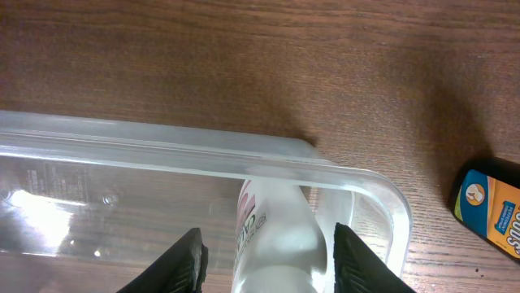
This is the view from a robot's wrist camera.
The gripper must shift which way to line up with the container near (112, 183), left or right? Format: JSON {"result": "left"}
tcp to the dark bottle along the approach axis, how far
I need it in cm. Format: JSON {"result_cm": 6.2}
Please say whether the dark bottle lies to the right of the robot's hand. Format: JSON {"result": true}
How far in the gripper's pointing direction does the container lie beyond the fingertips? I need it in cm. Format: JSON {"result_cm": 9.3}
